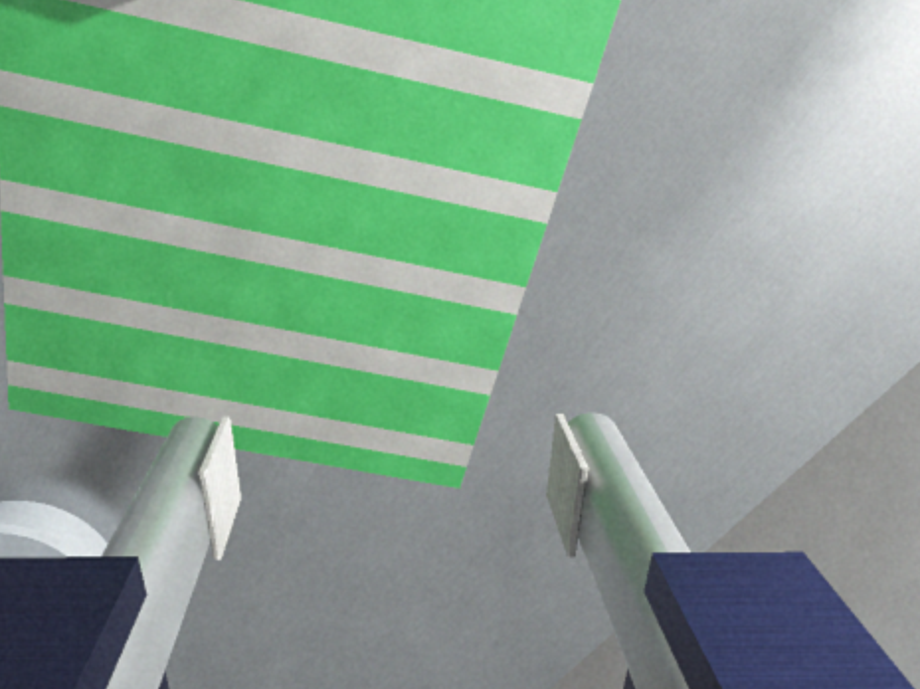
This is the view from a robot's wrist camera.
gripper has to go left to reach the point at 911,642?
No.
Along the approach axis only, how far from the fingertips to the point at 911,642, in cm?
13.9
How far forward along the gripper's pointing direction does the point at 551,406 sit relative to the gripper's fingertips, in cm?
13.9
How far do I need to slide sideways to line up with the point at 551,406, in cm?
7.8 right
